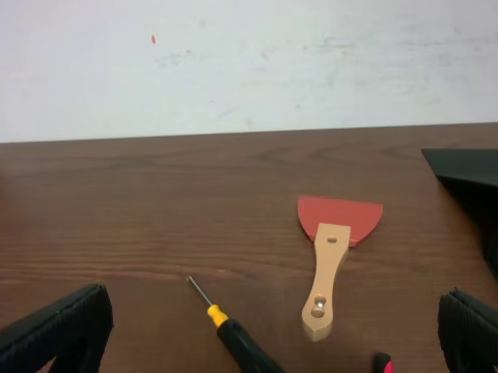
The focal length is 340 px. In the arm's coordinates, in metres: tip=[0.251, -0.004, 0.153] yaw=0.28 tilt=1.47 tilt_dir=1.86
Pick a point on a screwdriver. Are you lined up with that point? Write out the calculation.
Screwdriver: at (234, 343)
Spot straight below the gripper: below the image
Offset right in the image ≈ -0.038 m
Offset up in the image ≈ 0.088 m
Image right, in the arm's axes = (cos(yaw), sin(yaw)) = (cos(0.28), sin(0.28)) = (0.961, 0.276)
Image up, in the arm's axes = (-sin(yaw), cos(yaw)) = (-0.276, 0.961)
Move = offset right × image right + offset up × image up = -0.038 × (0.961, 0.276) + 0.088 × (-0.276, 0.961) = (-0.061, 0.074) m
Goal = tip + move = (0.251, -0.004) + (-0.061, 0.074) = (0.190, 0.070) m
Distance to move = √((-0.061)² + 0.074²) = 0.096 m
Lined up (within 0.02 m)? 0.096 ≥ 0.02, so no
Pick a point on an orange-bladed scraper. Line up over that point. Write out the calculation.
Orange-bladed scraper: at (338, 221)
Spot straight below the gripper: below the image
Offset right in the image ≈ 0.059 m
Offset up in the image ≈ 0.228 m
Image right, in the arm's axes = (cos(yaw), sin(yaw)) = (cos(0.28), sin(0.28)) = (0.961, 0.276)
Image up, in the arm's axes = (-sin(yaw), cos(yaw)) = (-0.276, 0.961)
Move = offset right × image right + offset up × image up = 0.059 × (0.961, 0.276) + 0.228 × (-0.276, 0.961) = (-0.006, 0.235) m
Goal = tip + move = (0.251, -0.004) + (-0.006, 0.235) = (0.245, 0.231) m
Distance to move = √((-0.006)² + 0.235²) = 0.235 m
Lined up already (within 0.02 m)? 0.235 ≥ 0.02, so no
